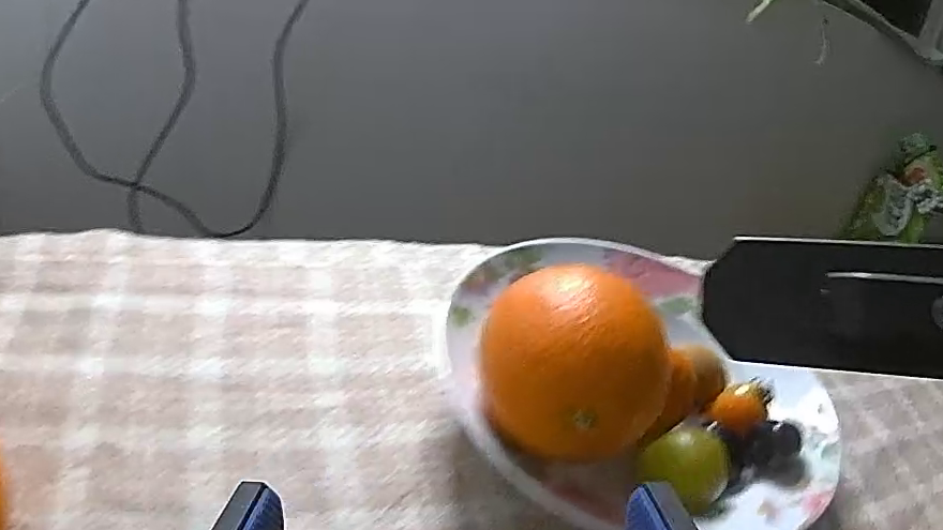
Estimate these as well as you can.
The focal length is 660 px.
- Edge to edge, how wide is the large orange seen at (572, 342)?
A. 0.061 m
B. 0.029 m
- A
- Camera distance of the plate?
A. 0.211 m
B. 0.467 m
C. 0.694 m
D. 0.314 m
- A
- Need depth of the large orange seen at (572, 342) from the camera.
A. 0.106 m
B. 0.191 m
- B
